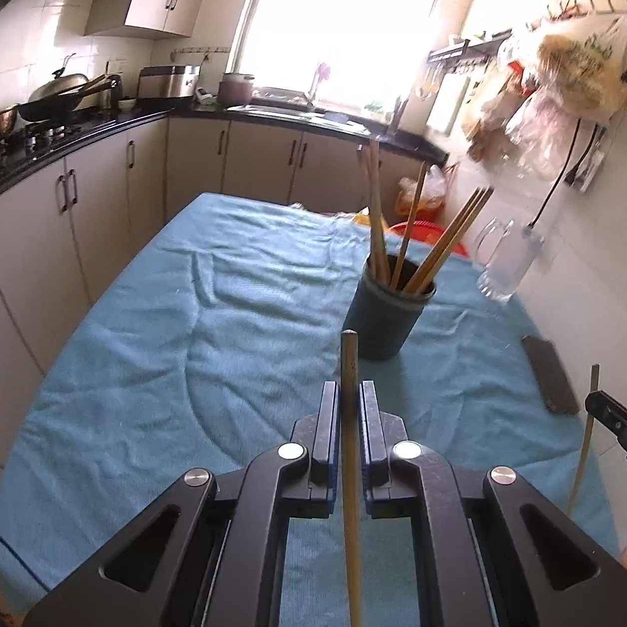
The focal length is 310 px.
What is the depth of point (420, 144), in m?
1.570
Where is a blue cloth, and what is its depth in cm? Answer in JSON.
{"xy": [197, 362], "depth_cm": 28.0}
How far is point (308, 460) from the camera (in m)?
0.080
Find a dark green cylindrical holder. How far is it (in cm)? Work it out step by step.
Pixel: (383, 314)
Opposite edges: (350, 303), (413, 325)
Span in the image = √((413 - 350)² + (325 - 303)²) = 67 px
True span ≈ 7.2 cm
Distance = focal length × true span / span in the image = 310 × 7.2 / 67 = 33.3 cm
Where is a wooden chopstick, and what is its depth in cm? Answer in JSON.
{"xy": [419, 191], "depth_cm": 35.0}
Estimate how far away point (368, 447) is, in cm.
8.5
